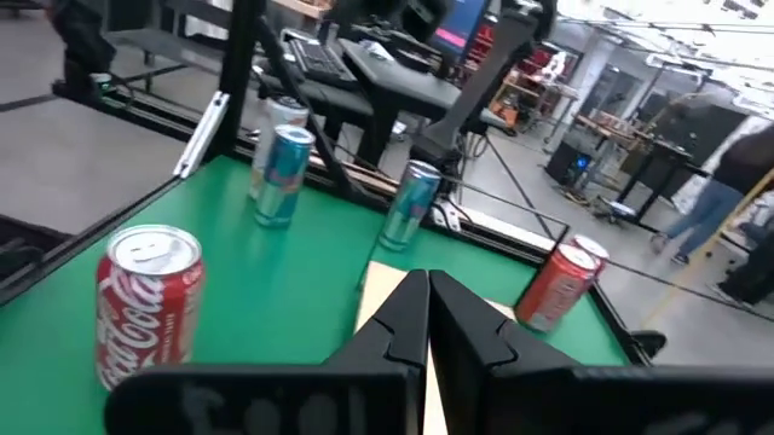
To center the gripper on the red can near column 151, row 267, go left or right?
A: right B: left
Answer: B
Do you need to move left to be aligned with the dark can near column 294, row 139?
A: No B: Yes
Answer: B
Forward distance along the approach axis, fingertips to the dark can near column 294, row 139?
A: 40.2 cm B: 5.0 cm C: 10.0 cm D: 20.1 cm
Answer: A
Distance from the jaw tips to the red can near column 151, row 267 along the approach axis?
A: 9.0 cm B: 6.4 cm C: 12.8 cm
Answer: C
